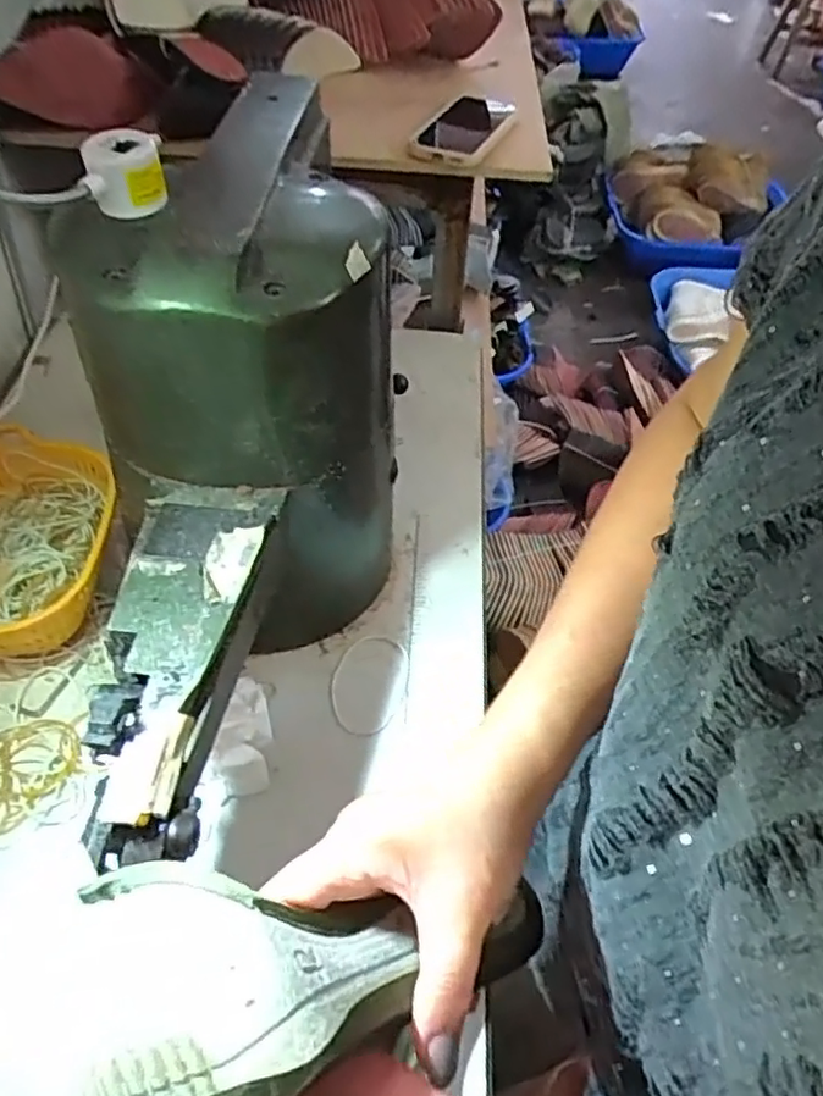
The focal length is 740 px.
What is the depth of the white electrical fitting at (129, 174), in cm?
41.4
